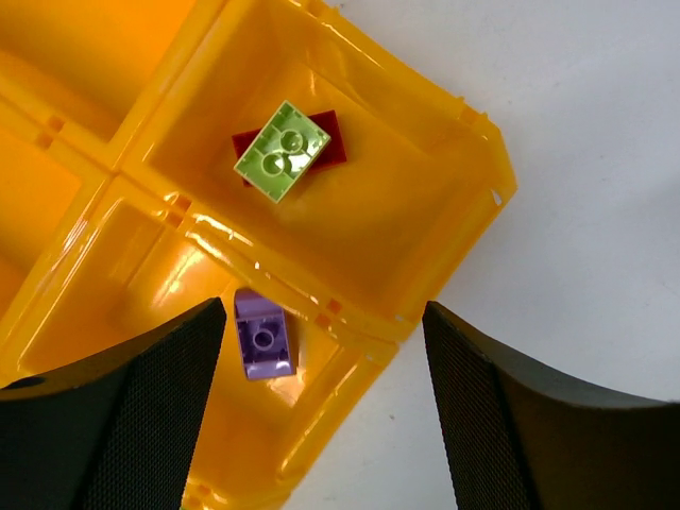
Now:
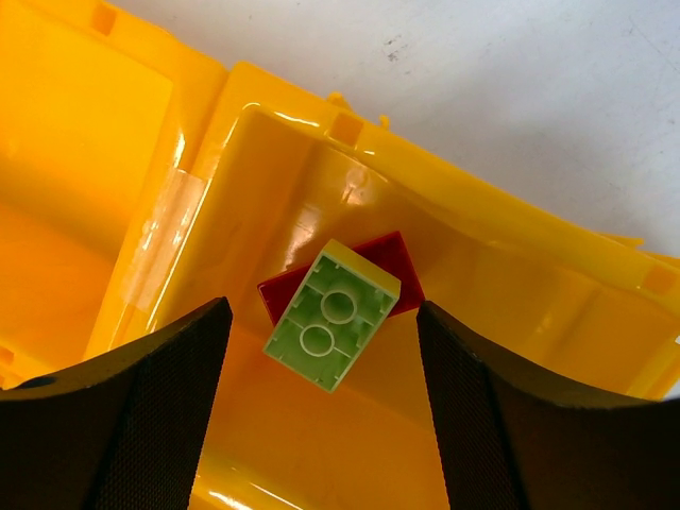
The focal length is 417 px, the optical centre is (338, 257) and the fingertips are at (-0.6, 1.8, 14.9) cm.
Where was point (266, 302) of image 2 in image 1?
[235, 148]
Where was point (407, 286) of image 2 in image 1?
[335, 145]
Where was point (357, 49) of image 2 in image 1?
out of view
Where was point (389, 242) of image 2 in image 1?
[327, 115]
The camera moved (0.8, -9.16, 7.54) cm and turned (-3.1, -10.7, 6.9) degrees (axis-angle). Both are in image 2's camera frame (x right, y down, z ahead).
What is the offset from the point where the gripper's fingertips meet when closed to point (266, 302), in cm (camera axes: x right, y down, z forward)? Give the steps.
In image 1: (235, 148)
Lens distortion: small
Without the rotation = (235, 148) rotated by (3.1, 10.7, -6.9) degrees = (300, 136)
Shift in y = 136 - 302 = -166 px
Pixels from centre = 136 - 257 = -121 px
Depth = (focal length * move down - pixels from centre * move ahead) / shift = (417 * (-9.16) - (-121) * 7.54) / (-166) = (-3819.72 - (-912.34)) / (-166) = -2907.38 / (-166) = 17.5 cm
Right of the camera = (x - centre x) * depth / focal length = (266 - 338) * 17.5 / 417 = -3.0 cm
Down from the camera = (y - centre y) * depth / focal length = (302 - 257) * 17.5 / 417 = 1.9 cm
From the fingertips = (right, down, depth) - fingertips = (-3.0, 1.9, 17.5) - (-0.6, 1.8, 14.9) = (-2.4, 0.1, 2.6) cm
Would closing now pinch that exact spot? no
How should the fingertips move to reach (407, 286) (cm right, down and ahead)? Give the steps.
In image 1: (335, 145)
Lens distortion: small
Without the rotation = (335, 145) rotated by (3.1, 10.7, -6.9) degrees = (399, 115)
Shift in y = 115 - 286 = -171 px
Pixels from centre = 115 - 257 = -142 px
Depth = (focal length * move down - pixels from centre * move ahead) / shift = (417 * (-9.16) - (-142) * 7.54) / (-171) = (-3819.72 - (-1070.68)) / (-171) = -2749.04 / (-171) = 16.1 cm
Right of the camera = (x - centre x) * depth / focal length = (407 - 338) * 16.1 / 417 = 2.7 cm
Down from the camera = (y - centre y) * depth / focal length = (286 - 257) * 16.1 / 417 = 1.1 cm
From the fingertips = (right, down, depth) - fingertips = (2.7, 1.1, 16.1) - (-0.6, 1.8, 14.9) = (3.3, -0.7, 1.2) cm
Would closing now pinch that exact spot? maybe
